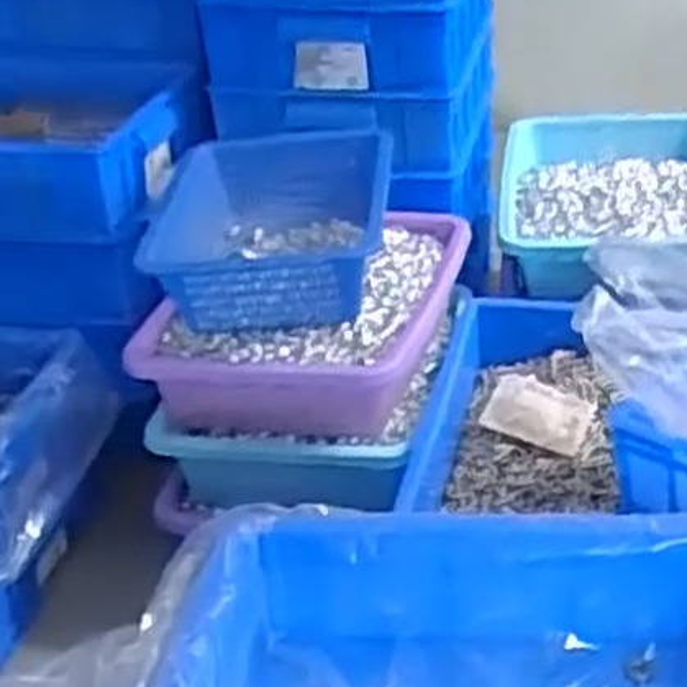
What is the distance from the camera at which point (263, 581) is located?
854 millimetres

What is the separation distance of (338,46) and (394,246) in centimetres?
24.0

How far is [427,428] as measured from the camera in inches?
44.73

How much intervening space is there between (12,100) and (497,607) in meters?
1.01

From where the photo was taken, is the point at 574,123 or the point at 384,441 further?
the point at 574,123

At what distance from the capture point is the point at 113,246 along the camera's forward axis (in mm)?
1308

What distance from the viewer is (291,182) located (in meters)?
1.36

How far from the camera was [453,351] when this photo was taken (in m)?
1.33

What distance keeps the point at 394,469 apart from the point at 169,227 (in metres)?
0.41

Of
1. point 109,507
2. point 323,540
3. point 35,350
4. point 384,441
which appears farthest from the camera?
point 109,507

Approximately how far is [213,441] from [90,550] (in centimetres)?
33.8

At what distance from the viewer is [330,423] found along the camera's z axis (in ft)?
3.74

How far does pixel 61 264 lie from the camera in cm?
129.3

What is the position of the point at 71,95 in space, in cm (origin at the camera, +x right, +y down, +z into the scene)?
(-32.8, -30.6, 147.8)

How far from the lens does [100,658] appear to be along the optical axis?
97.6 centimetres

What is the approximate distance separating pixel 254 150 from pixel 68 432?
0.38 meters

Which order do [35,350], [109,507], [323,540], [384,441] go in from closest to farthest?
[323,540], [384,441], [35,350], [109,507]

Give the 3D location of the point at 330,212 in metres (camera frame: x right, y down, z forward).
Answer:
(-0.013, -0.151, 1.338)

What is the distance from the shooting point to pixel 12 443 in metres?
1.13

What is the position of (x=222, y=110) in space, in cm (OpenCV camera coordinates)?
(-13.5, -26.6, 134.4)

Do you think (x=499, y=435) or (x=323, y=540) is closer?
(x=323, y=540)

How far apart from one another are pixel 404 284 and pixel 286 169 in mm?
220

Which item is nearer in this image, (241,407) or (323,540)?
(323,540)
